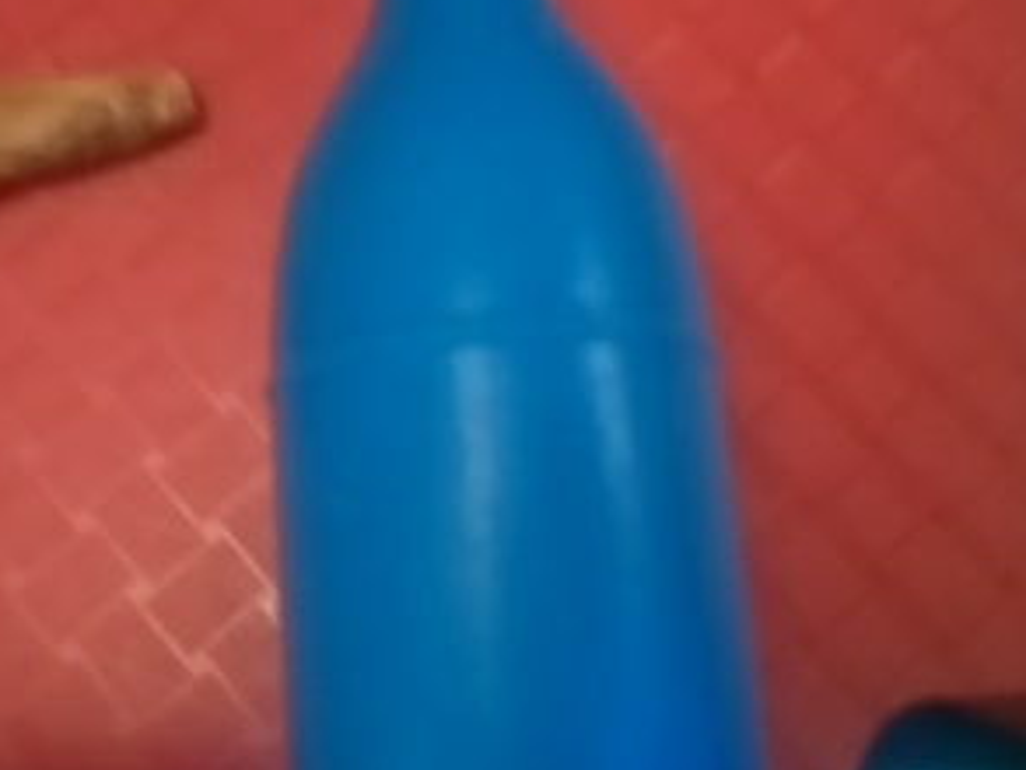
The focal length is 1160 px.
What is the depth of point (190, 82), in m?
0.115
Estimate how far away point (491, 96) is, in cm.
8.9
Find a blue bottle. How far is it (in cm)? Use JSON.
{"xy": [516, 568], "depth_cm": 8.0}
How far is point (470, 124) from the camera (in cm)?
8.8
